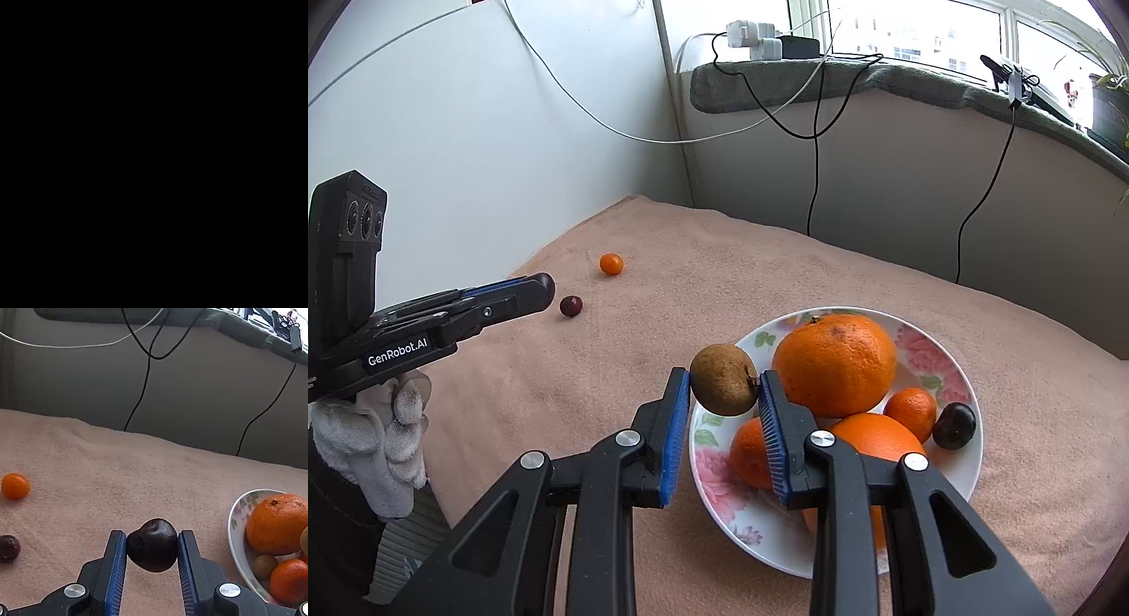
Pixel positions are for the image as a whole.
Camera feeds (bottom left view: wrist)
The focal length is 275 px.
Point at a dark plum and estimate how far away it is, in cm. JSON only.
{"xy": [152, 545], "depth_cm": 11.7}
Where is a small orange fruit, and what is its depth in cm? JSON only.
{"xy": [14, 485], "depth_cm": 23.2}
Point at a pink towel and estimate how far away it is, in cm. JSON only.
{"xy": [69, 462], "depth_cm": 29.9}
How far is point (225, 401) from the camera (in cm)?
50.3
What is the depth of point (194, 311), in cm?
40.6
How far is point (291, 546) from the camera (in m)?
0.225
